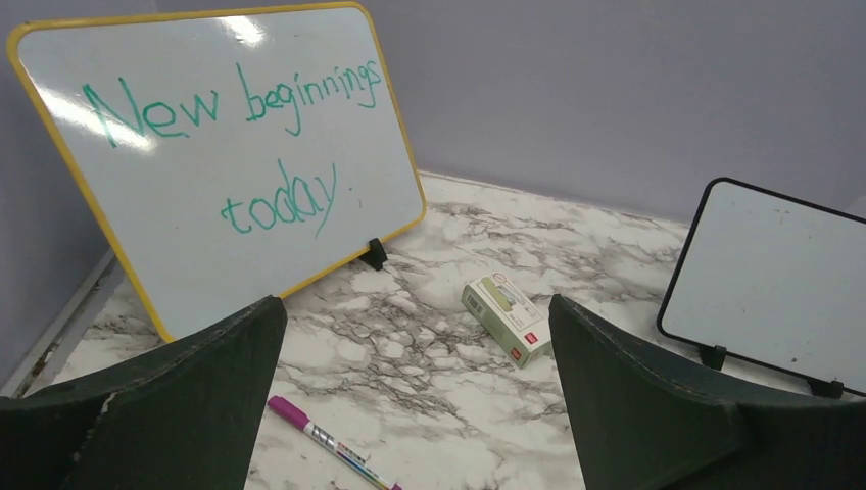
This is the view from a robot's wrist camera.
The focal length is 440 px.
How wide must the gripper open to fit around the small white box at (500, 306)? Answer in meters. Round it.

0.06

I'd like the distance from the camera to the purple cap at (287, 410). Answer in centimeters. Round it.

39

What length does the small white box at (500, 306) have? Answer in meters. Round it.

0.11

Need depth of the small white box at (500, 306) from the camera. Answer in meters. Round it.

0.51

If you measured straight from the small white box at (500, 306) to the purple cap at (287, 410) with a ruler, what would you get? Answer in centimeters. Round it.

25

